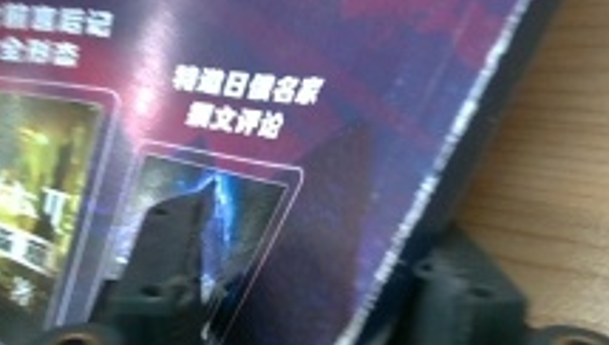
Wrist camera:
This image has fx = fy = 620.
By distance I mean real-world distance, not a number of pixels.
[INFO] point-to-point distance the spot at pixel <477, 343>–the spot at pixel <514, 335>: 0.4 cm.
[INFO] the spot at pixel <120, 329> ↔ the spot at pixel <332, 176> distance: 4.1 cm.
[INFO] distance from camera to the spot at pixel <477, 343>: 7.0 cm.
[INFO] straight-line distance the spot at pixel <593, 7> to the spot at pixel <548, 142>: 2.9 cm.
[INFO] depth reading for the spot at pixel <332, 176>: 9.6 cm.
